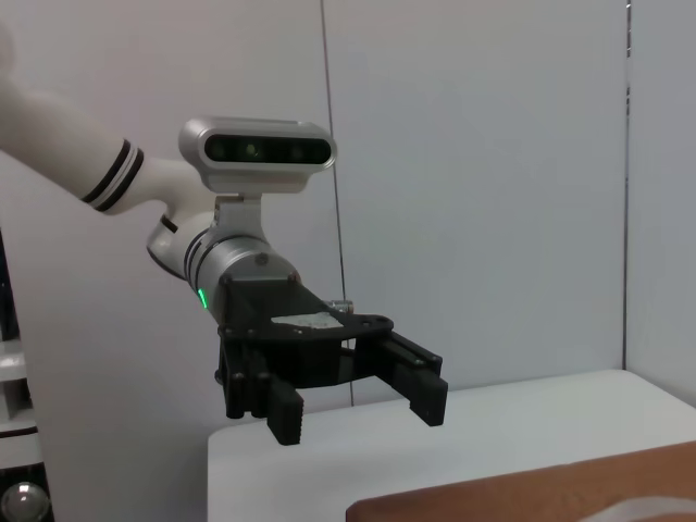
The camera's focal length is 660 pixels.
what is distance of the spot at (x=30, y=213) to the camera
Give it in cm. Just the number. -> 85.4
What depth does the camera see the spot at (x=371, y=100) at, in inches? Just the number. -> 36.2
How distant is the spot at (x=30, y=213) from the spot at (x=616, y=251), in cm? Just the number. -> 84.6
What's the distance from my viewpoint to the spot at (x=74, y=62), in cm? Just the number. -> 83.1
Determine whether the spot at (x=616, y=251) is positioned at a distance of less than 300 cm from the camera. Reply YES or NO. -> YES
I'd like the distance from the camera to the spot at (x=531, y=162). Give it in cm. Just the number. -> 98.4
